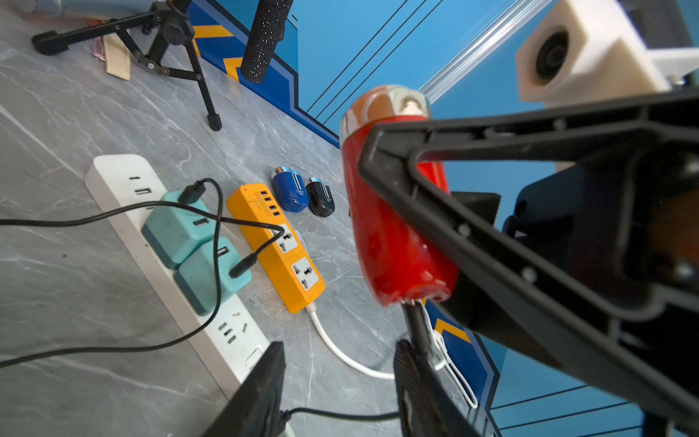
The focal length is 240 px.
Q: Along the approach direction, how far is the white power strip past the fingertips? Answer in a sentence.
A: The gripper's remaining advance to be level with the white power strip is 5.1 inches.
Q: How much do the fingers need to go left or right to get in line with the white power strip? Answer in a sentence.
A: The left-right offset of the white power strip with respect to the end effector is 7.1 inches to the left.
